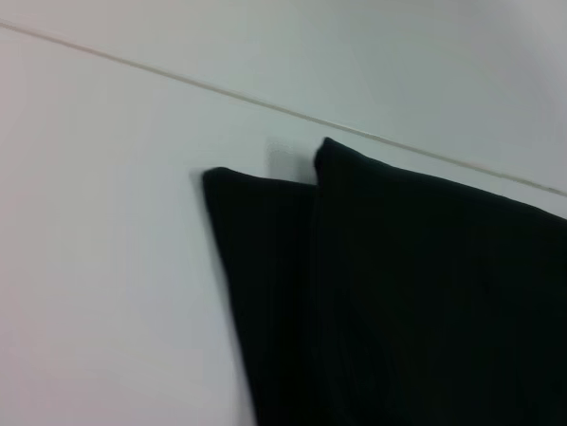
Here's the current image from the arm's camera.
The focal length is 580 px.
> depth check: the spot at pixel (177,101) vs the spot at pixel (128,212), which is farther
The more distant is the spot at pixel (177,101).
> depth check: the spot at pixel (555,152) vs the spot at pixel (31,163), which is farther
The more distant is the spot at pixel (555,152).
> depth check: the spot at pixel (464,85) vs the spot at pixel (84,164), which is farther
The more distant is the spot at pixel (464,85).
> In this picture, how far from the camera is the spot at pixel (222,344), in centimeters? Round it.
23 cm from the camera.
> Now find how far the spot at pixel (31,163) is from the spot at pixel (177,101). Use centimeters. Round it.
~9 cm
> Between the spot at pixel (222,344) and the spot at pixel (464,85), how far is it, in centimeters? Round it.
Just about 37 cm.
